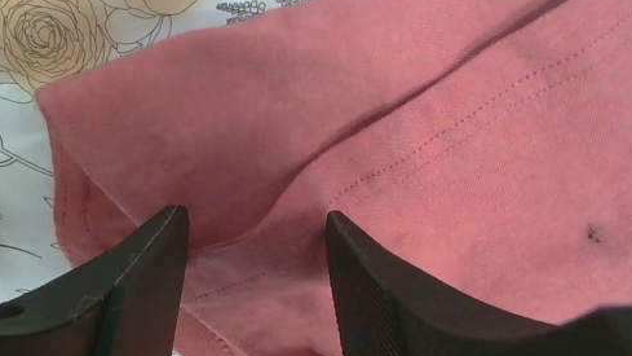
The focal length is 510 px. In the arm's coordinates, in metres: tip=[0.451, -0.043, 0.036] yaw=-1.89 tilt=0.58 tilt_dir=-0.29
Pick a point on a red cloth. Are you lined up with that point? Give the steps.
Red cloth: at (478, 101)
Spot straight below the gripper: (253, 212)
Offset right in the image ≈ 0.064 m
Offset up in the image ≈ 0.034 m
Image right, in the arm's axes = (cos(yaw), sin(yaw)) = (cos(-1.89), sin(-1.89)) = (-0.314, -0.949)
Image up, in the arm's axes = (-sin(yaw), cos(yaw)) = (0.949, -0.314)
Move = offset right × image right + offset up × image up = 0.064 × (-0.314, -0.949) + 0.034 × (0.949, -0.314) = (0.012, -0.071) m
New position = tip + move = (0.451, -0.043) + (0.012, -0.071) = (0.463, -0.114) m
Distance to move = √(0.012² + (-0.071)²) = 0.072 m
Lined up (within 0.02 m)? 0.072 ≥ 0.02, so no
